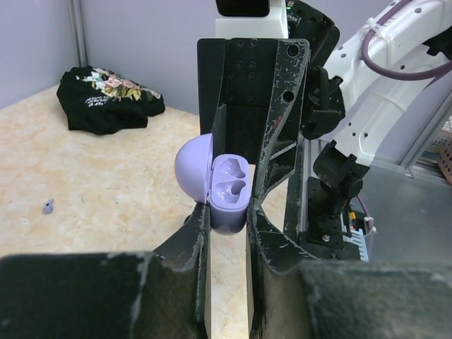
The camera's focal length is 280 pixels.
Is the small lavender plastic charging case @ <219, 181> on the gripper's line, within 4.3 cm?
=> Yes.
